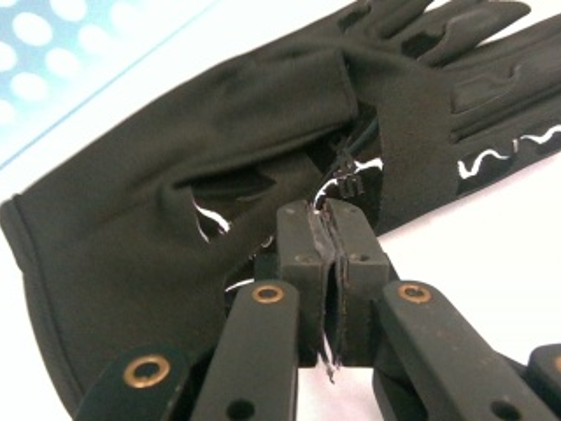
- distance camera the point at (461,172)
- 10 cm from the camera.
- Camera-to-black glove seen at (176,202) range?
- Its depth is about 11 cm.
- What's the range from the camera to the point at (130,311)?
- Its depth is about 10 cm.
